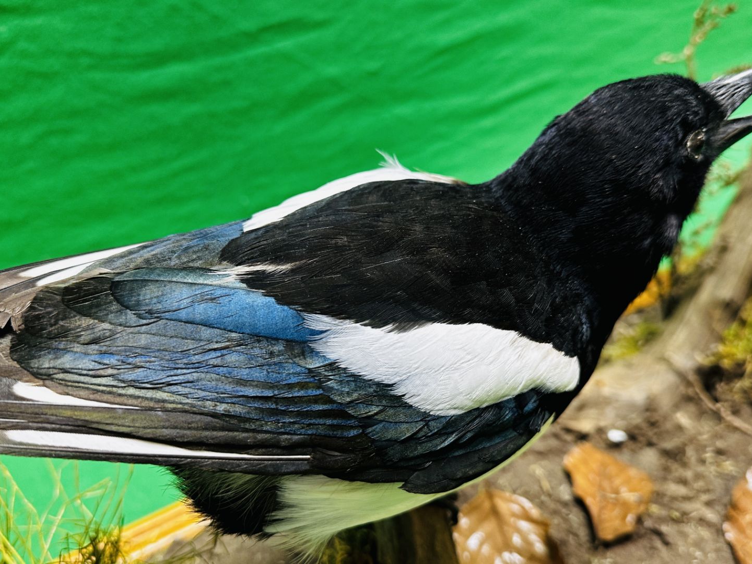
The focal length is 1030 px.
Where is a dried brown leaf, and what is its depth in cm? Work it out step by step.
Position in the image: (609, 490)
Endpoints: (576, 446), (634, 530)
Size in the image = sqrt((634 - 576)^2 + (530 - 446)^2) = 102 px
Real size ≈ 4.0 cm
Distance from the camera = focal length * real size / size in the image = 1030 * 4.0 / 102 = 40.4 cm
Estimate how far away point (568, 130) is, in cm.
33.7
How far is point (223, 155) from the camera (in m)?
0.513
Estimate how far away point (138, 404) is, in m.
0.288
